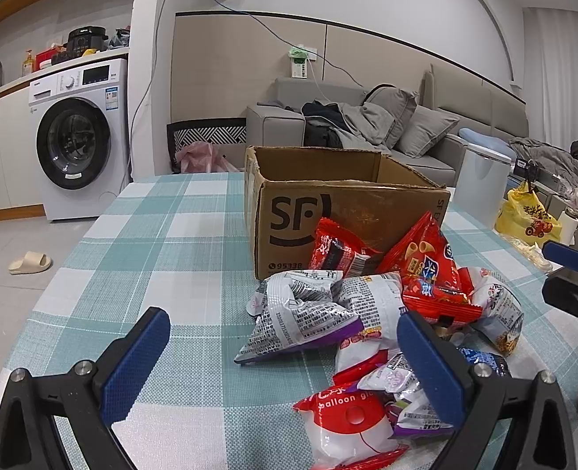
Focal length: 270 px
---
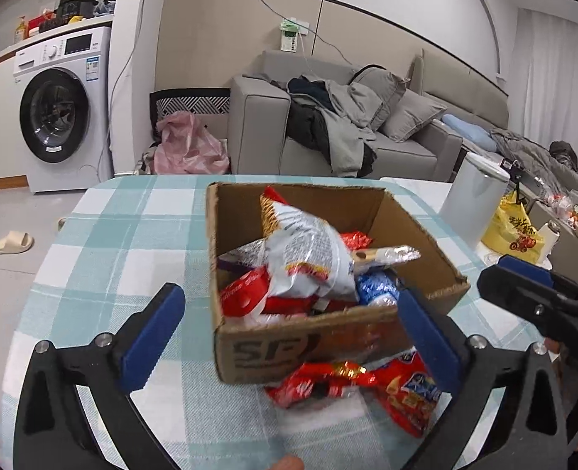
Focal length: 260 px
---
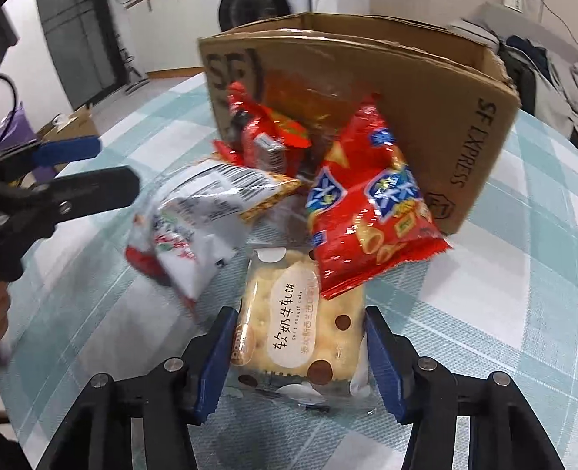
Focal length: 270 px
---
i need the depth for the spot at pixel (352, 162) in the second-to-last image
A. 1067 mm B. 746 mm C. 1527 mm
A. 1067 mm
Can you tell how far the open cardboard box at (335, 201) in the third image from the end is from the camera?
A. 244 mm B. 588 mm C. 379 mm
A. 244 mm
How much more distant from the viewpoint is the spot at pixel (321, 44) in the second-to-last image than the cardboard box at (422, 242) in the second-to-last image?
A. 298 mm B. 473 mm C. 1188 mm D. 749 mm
C. 1188 mm
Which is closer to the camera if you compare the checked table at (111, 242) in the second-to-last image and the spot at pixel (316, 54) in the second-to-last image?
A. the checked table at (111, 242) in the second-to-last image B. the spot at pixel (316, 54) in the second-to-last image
A. the checked table at (111, 242) in the second-to-last image
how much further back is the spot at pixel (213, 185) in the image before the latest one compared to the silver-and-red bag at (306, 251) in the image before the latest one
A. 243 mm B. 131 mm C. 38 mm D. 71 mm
D. 71 mm
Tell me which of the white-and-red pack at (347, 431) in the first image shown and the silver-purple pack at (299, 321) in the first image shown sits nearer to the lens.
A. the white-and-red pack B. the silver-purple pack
A. the white-and-red pack
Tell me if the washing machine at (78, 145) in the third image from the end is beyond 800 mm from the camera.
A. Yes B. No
A. Yes
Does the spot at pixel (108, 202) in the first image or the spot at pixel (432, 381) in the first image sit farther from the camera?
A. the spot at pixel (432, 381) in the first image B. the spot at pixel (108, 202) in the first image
B. the spot at pixel (108, 202) in the first image
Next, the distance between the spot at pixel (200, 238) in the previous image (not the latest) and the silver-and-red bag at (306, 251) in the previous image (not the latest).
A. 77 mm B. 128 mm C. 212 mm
C. 212 mm
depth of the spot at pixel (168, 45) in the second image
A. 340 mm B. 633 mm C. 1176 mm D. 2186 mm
C. 1176 mm
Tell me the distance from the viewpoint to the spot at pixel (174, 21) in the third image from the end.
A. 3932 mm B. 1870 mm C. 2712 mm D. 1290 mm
D. 1290 mm
